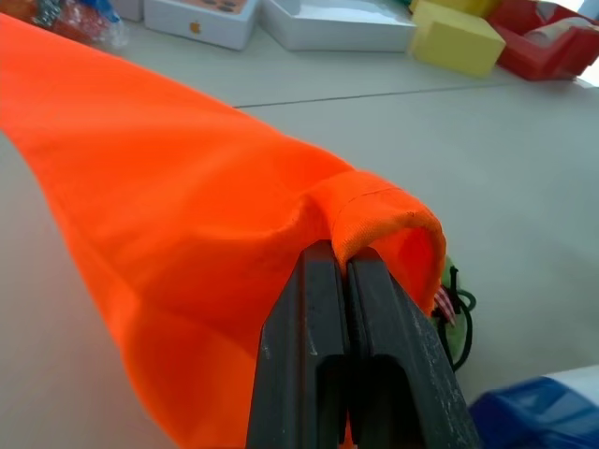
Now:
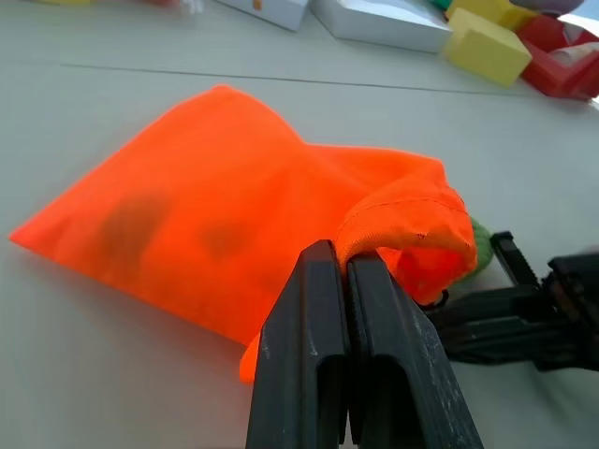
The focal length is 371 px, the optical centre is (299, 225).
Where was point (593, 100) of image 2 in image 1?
[579, 78]
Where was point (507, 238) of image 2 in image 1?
moved
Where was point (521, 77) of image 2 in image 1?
[498, 64]
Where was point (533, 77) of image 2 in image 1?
[510, 63]
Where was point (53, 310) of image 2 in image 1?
out of view
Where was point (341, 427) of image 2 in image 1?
on the gripper
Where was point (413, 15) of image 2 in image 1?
[372, 15]
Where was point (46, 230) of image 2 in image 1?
out of view
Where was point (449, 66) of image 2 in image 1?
[418, 64]
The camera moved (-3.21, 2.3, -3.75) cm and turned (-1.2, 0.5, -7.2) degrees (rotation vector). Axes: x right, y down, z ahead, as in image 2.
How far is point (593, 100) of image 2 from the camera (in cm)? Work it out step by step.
In image 1: (579, 78)
Lens distortion: too large to triangulate
Depth by eye ≈ 65.3 cm
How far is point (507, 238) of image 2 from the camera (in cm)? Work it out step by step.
In image 1: it moved, so can't triangulate
Depth by eye ≈ 21.5 cm
